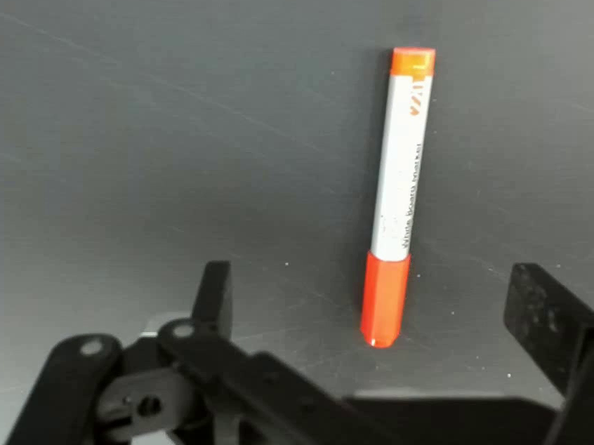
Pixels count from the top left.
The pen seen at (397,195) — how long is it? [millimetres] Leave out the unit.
140

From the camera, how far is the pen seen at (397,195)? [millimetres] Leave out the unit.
219

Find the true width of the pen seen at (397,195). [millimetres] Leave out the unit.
17

